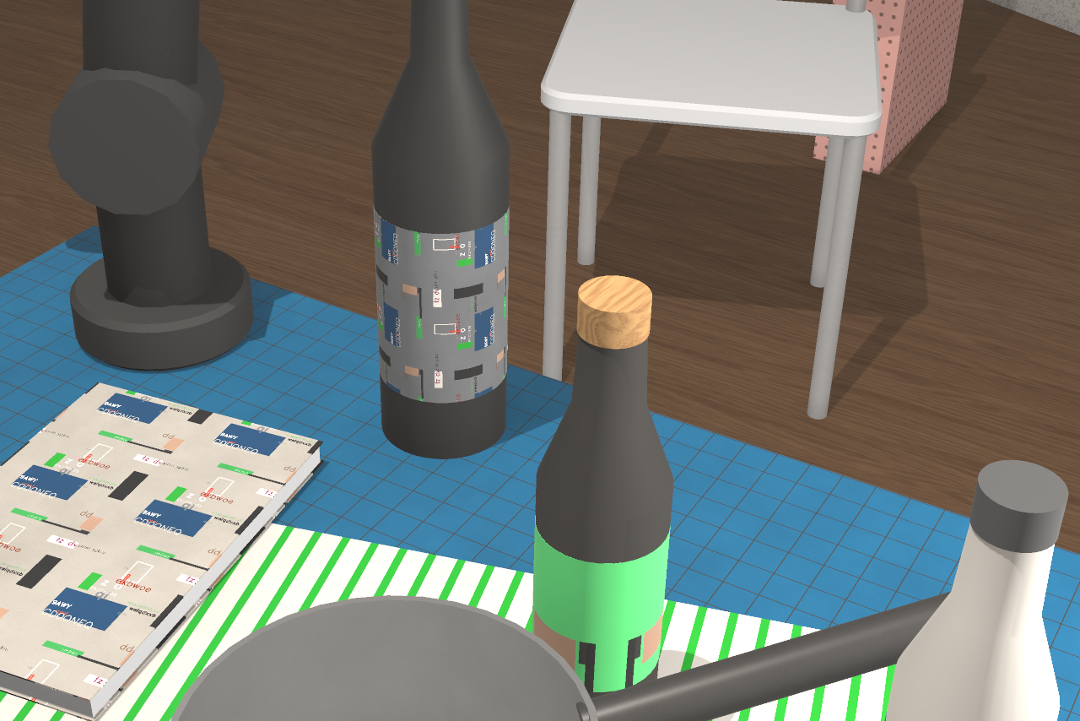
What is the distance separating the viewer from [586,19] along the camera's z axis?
2269mm

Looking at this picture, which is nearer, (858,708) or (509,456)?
(858,708)

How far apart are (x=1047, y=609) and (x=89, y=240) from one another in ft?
2.328

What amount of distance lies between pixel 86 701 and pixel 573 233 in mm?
2006

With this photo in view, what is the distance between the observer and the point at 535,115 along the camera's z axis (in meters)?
3.115

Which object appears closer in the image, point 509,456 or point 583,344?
point 583,344

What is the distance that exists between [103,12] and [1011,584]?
616 millimetres

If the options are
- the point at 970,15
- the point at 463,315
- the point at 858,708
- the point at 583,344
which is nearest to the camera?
the point at 583,344

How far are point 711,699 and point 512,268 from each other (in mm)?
1979

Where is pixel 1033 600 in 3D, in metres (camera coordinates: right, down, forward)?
(0.171, 0.083, 0.552)

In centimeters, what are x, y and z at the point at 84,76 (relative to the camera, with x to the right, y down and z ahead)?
(-26.7, -16.6, 93.4)

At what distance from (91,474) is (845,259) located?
1397 millimetres

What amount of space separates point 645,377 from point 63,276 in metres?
0.593

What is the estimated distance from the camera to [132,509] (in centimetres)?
86.8

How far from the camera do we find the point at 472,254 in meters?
0.874

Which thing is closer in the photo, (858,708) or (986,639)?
(986,639)

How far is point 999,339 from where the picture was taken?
2442 millimetres

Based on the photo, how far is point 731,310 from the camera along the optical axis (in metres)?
2.499

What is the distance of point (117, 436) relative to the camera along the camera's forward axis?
3.034ft

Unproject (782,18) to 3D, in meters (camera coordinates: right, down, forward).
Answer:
(0.348, -0.490, 2.290)

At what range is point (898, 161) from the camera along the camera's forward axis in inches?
117.06

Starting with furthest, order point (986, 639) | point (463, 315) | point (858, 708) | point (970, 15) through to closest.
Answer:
point (970, 15) > point (463, 315) > point (858, 708) > point (986, 639)

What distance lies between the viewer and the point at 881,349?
2.409m
